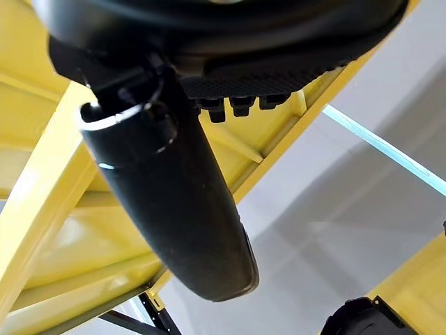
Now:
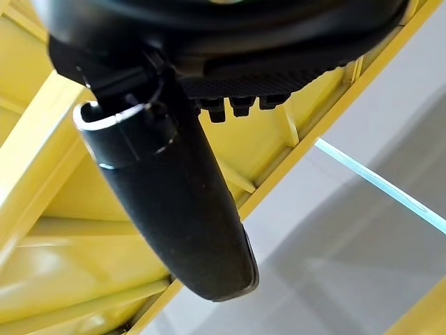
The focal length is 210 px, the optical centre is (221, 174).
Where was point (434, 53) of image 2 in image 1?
out of view
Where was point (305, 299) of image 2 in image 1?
[308, 257]
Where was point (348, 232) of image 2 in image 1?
[350, 196]
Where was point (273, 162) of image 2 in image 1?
[280, 132]
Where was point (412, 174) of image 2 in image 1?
[419, 138]
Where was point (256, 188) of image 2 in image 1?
[263, 158]
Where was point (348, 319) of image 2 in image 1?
[346, 273]
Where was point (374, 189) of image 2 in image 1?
[379, 154]
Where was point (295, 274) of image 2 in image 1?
[298, 236]
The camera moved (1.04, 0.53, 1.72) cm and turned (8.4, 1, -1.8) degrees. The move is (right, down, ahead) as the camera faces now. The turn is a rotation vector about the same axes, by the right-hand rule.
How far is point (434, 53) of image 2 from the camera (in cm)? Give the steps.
Match in image 1: out of view, so can't triangulate
Estimated depth ≈ 61.9 cm
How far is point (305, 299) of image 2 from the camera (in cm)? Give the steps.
Match in image 1: (308, 257)
Lens distortion: small
Without the rotation = (308, 257) rotated by (-8.4, -1, 1.8) degrees = (307, 297)
Shift in x = 307 - 305 = 2 px, too small to triangulate
Estimated depth ≈ 63.8 cm
